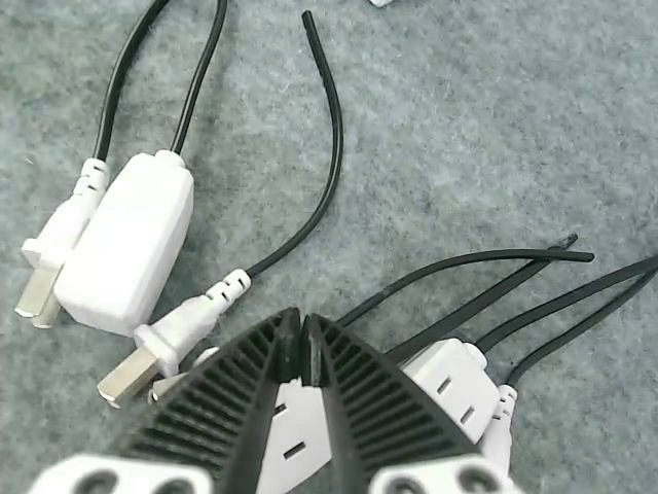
[request] At which pixel can you see a white socket, and how far away, in inches?
[reply] (x=452, y=376), 6.0 inches
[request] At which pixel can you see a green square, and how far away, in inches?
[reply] I don't see the green square anywhere in the frame.
[request] Checking: how far is the loose plug at (x=180, y=331) from my camera right now?
[reply] The loose plug at (x=180, y=331) appears at a camera distance of 5.2 inches.
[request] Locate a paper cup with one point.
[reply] I don't see a paper cup.
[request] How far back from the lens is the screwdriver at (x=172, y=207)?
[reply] No screwdriver in view, so I can't say.
